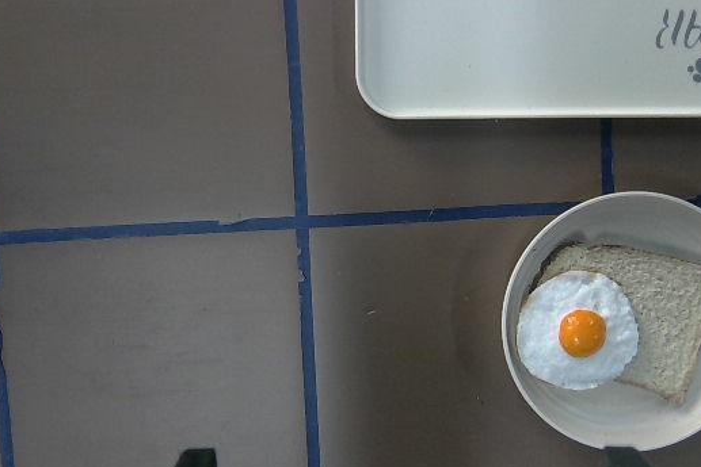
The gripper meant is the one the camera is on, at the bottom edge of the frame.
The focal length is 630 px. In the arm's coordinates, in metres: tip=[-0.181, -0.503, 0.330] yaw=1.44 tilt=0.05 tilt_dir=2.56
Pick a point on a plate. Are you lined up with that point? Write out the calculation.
Plate: pixel (614, 413)
Spot straight below the gripper: (361, 286)
Gap right in the picture ≈ 0.199 m
Gap up in the picture ≈ -0.103 m
Picture right, in the arm's axes = (cos(yaw), sin(yaw)) = (cos(1.44), sin(1.44)) = (0.130, 0.991)
Picture up, in the arm's axes = (-sin(yaw), cos(yaw)) = (-0.991, 0.130)
Move = gap right × picture right + gap up × picture up = 0.199 × (0.130, 0.991) + (-0.103) × (-0.991, 0.130) = (0.128, 0.184) m
Target = tip + move = (-0.181, -0.503) + (0.128, 0.184) = (-0.053, -0.319) m
Length of the move = √(0.128² + 0.184²) = 0.224 m
Lined up (within 0.02 m)? 0.224 ≥ 0.02, so no
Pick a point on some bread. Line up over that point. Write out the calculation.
Bread: pixel (671, 291)
Spot straight below the gripper: (361, 286)
Gap right in the picture ≈ 0.237 m
Gap up in the picture ≈ -0.005 m
Picture right, in the arm's axes = (cos(yaw), sin(yaw)) = (cos(1.44), sin(1.44)) = (0.130, 0.991)
Picture up, in the arm's axes = (-sin(yaw), cos(yaw)) = (-0.991, 0.130)
Move = gap right × picture right + gap up × picture up = 0.237 × (0.130, 0.991) + (-0.005) × (-0.991, 0.130) = (0.036, 0.234) m
Target = tip + move = (-0.181, -0.503) + (0.036, 0.234) = (-0.145, -0.269) m
Length of the move = √(0.036² + 0.234²) = 0.237 m
Lined up already (within 0.02 m)? 0.237 ≥ 0.02, so no
